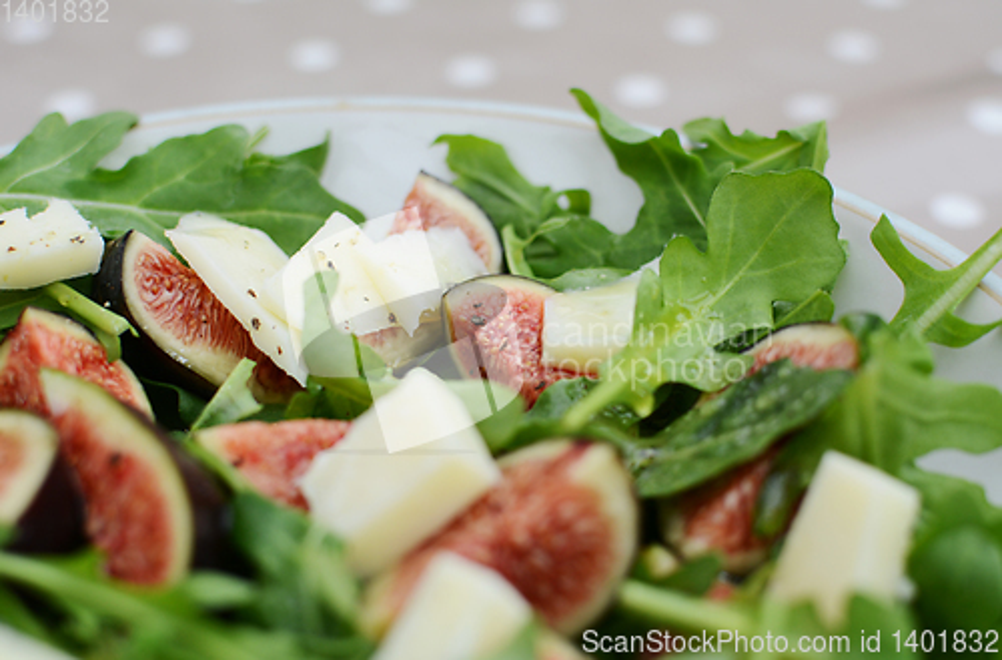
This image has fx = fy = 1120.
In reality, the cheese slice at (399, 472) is 0.02 metres wide.
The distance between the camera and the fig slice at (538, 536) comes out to 0.16 metres.
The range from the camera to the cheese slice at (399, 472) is 0.15 metres.
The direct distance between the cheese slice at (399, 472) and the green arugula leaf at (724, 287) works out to 0.08 metres.
